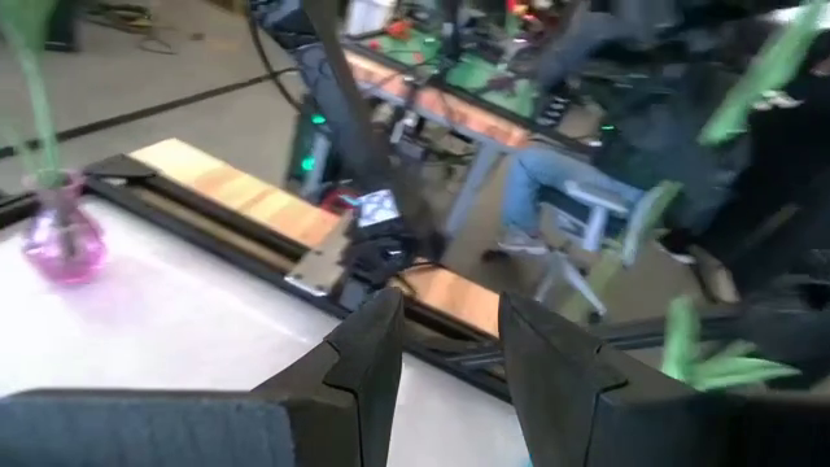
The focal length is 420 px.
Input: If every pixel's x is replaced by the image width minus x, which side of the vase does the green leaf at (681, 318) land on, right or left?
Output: left
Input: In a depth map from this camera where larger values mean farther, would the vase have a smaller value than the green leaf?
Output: no
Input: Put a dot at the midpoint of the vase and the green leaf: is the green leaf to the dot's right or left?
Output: right
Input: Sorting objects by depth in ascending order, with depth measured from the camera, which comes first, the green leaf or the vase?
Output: the green leaf
